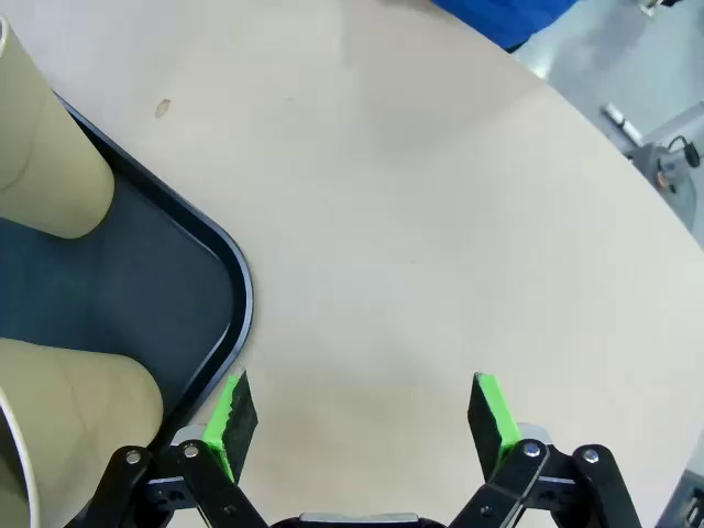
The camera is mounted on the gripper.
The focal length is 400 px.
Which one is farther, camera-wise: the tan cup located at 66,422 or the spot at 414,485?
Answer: the spot at 414,485
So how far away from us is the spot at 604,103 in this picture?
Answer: 148.6 cm
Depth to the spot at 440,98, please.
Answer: 28.7 cm
